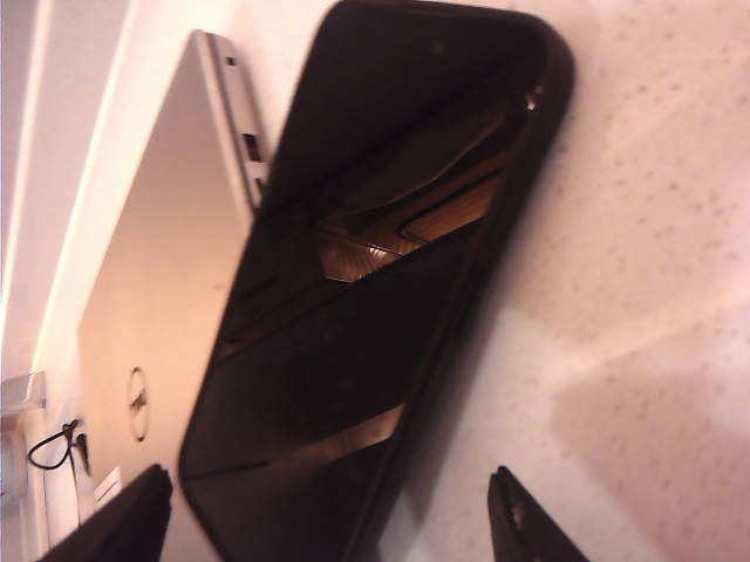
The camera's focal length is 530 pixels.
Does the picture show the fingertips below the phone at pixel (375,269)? yep
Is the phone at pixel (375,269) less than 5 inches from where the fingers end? yep
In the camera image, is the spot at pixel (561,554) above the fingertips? nope
